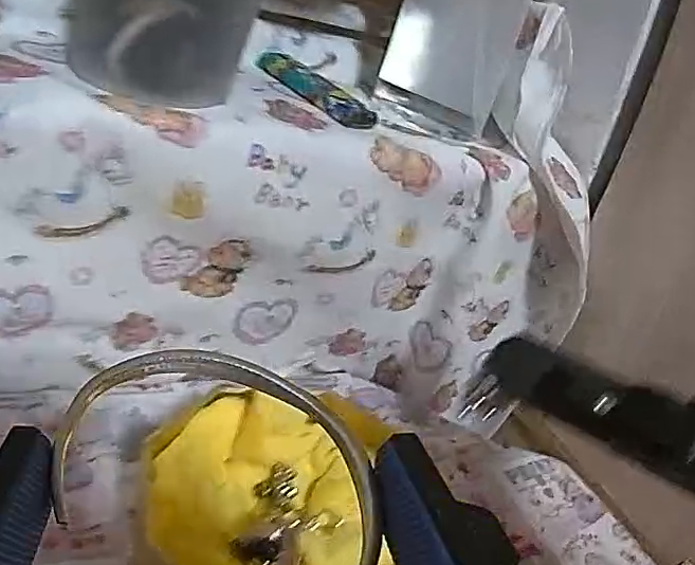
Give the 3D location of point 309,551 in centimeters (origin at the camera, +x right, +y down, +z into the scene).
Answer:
(-1.1, 10.4, 23.8)

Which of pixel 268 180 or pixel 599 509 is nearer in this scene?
pixel 268 180

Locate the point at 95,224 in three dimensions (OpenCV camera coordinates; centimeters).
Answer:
(-10.3, -2.4, 25.2)

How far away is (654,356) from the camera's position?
15.24 inches

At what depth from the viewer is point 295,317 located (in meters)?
0.35

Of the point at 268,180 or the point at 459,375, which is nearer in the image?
the point at 268,180

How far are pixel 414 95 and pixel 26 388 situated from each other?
26.9cm

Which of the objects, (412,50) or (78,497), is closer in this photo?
(78,497)

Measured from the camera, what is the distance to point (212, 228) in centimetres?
27.9

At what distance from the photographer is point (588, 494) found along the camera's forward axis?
0.40 meters

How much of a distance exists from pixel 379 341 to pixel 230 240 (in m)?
0.14

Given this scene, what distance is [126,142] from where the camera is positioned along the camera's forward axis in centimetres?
23.5

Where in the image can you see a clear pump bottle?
(463, 13)

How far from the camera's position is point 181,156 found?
24.9 cm

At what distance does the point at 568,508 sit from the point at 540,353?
0.24 meters

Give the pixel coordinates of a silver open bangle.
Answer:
(199, 363)

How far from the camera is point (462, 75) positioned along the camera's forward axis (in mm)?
368

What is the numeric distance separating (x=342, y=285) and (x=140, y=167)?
134 mm

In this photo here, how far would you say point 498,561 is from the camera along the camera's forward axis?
3.34 inches
